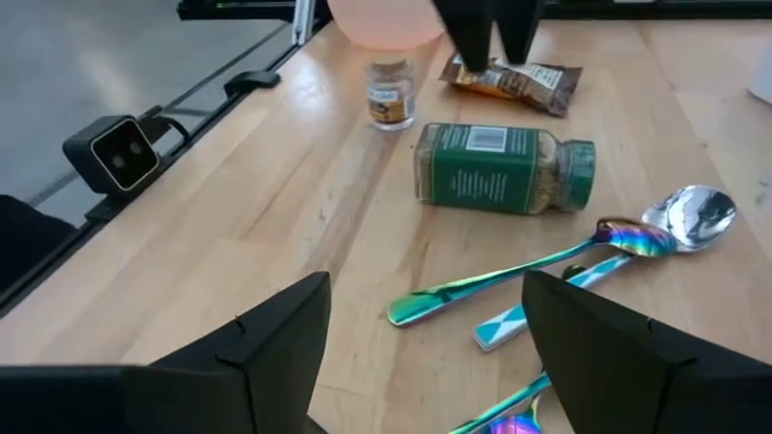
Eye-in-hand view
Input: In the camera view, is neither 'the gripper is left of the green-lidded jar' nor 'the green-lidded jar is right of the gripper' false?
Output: Yes.
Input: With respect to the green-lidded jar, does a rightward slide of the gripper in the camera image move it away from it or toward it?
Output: Toward it.
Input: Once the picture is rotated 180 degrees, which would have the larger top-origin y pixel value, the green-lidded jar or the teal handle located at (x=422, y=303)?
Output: The green-lidded jar.
